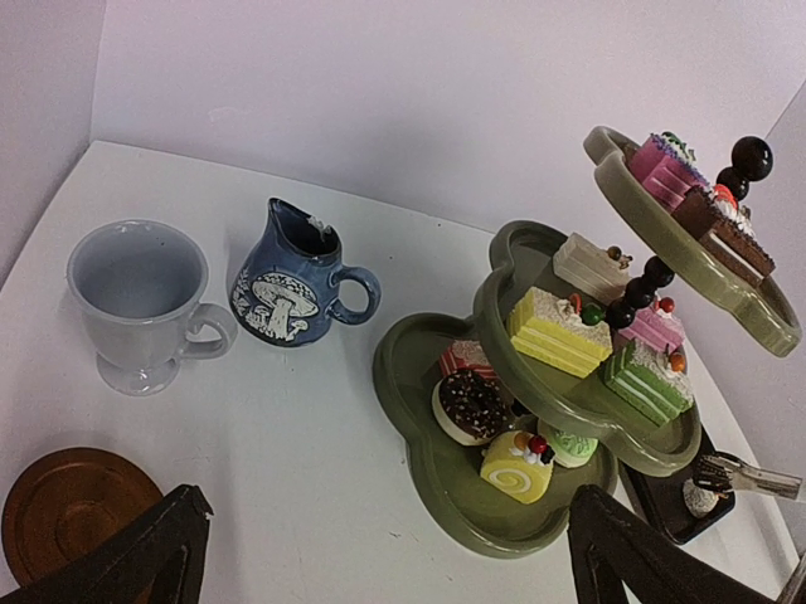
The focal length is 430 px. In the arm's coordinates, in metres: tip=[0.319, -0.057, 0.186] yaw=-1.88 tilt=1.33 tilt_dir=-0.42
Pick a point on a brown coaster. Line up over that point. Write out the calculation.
Brown coaster: pixel (77, 496)
Spot straight below the gripper: (260, 600)
Error right in the image: about -0.121 m
Error up in the image: about 0.028 m
Image right, in the arm's axes = (cos(yaw), sin(yaw)) = (cos(-1.88), sin(-1.88)) = (-0.304, -0.953)
Image up, in the arm's axes = (-sin(yaw), cos(yaw)) = (0.953, -0.304)
Move = error right * image right + error up * image up = -0.121 * (-0.304, -0.953) + 0.028 * (0.953, -0.304) = (0.063, 0.107) m
Target = tip + move = (0.319, -0.057) + (0.063, 0.107) = (0.382, 0.050) m
Length of the move = sqrt(0.063^2 + 0.107^2) = 0.124 m
Lined up before the move (within 0.02 m)? 0.124 >= 0.02, so no
